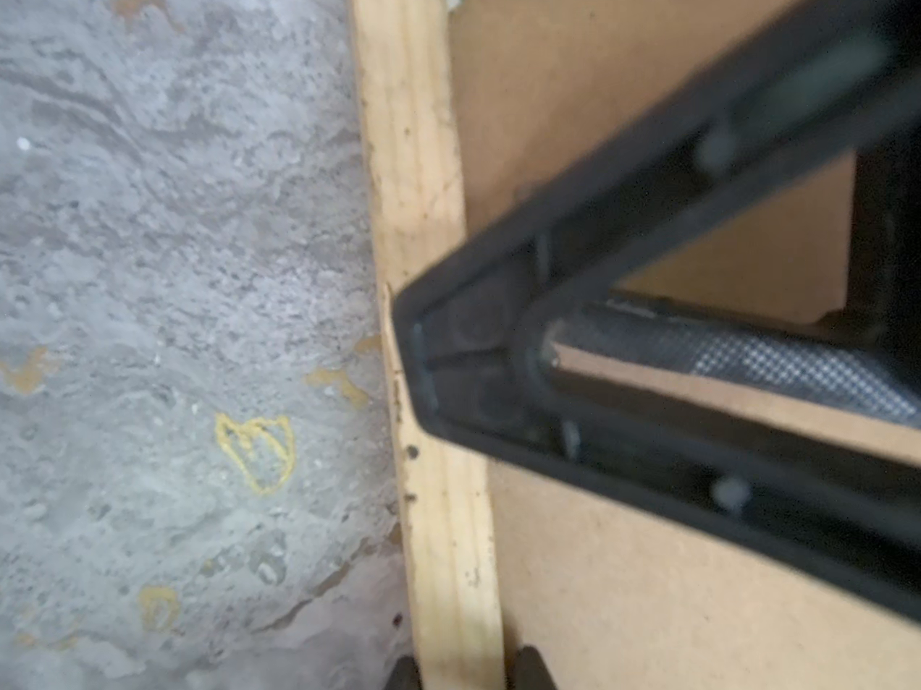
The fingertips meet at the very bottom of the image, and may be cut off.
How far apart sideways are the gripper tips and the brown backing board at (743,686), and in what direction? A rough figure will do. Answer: Right: 3 inches.
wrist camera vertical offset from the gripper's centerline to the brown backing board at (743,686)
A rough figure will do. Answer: Down: 1 inch.
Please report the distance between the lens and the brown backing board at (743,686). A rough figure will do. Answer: 5 inches.
